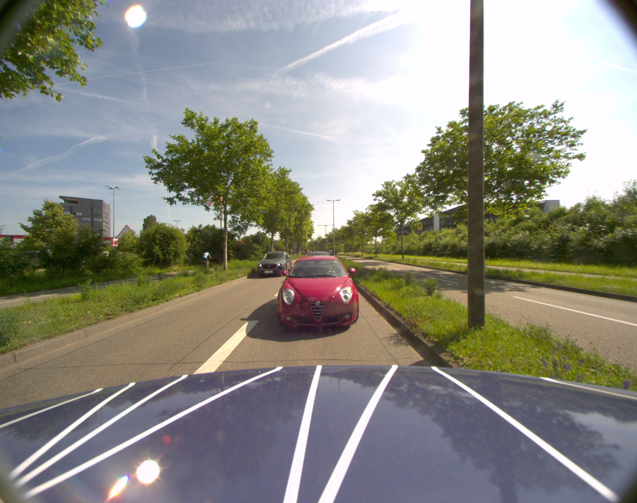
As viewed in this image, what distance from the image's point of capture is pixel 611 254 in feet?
56.4

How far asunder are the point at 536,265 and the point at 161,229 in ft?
104

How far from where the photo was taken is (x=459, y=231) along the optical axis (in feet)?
147

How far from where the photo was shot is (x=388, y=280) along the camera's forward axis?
9117 mm

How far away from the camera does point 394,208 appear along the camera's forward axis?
105ft

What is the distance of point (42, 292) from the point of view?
32.9ft

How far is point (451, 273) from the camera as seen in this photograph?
16215mm

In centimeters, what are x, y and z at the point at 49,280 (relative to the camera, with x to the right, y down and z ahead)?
(-1385, 133, 1144)

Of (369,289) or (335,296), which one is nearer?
(335,296)

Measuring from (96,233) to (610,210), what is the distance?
43.5 meters

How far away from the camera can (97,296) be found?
23.3 feet

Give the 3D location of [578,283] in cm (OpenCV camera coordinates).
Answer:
(1112, 127, 960)

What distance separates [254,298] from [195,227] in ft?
80.4

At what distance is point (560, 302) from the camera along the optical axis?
7.37 metres

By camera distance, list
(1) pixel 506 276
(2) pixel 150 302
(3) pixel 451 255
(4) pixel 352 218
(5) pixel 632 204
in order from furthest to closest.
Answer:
(4) pixel 352 218 > (3) pixel 451 255 > (5) pixel 632 204 > (1) pixel 506 276 > (2) pixel 150 302

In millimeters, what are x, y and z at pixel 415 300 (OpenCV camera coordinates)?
(2680, 1294, 6240)

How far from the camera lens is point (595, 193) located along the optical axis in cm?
2415

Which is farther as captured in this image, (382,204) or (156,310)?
(382,204)

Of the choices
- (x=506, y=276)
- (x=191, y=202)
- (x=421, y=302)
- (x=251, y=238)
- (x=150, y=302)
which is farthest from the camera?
(x=251, y=238)

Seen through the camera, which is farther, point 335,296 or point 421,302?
point 421,302

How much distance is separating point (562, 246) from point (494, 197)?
13306 mm

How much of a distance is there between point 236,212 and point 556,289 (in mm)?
17470

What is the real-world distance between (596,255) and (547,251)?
4.23m
